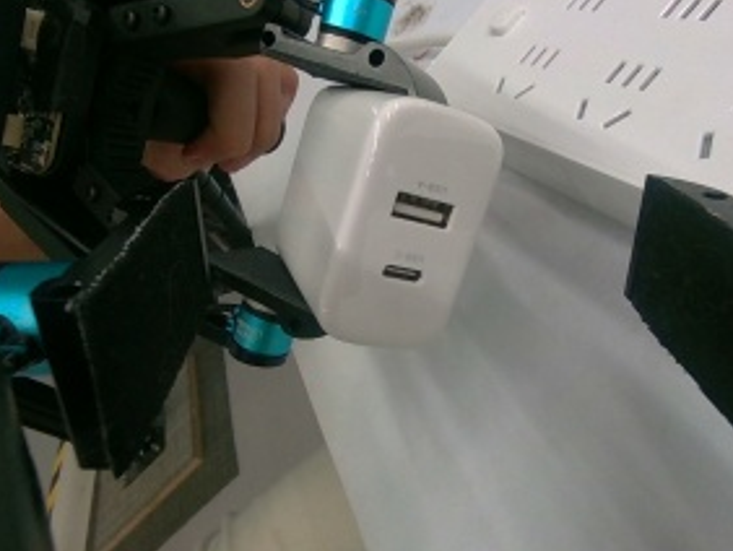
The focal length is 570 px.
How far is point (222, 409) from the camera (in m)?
1.467
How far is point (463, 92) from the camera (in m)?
0.215
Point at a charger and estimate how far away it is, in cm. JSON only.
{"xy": [388, 214], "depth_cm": 10.4}
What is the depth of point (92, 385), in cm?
7.1
